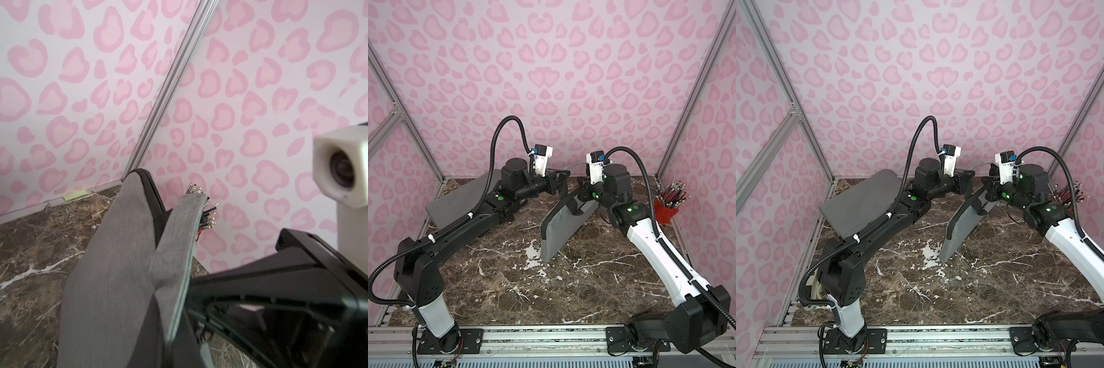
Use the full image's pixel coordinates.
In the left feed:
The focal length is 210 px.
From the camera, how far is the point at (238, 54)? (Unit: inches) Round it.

Looks like 22 inches.

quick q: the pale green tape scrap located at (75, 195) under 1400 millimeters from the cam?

Yes.

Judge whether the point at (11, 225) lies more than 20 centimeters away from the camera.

Yes.

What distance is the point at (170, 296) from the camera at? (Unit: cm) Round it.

Its depth is about 8 centimeters.

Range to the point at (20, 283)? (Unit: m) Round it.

The camera is 0.35 meters from the point at (20, 283).

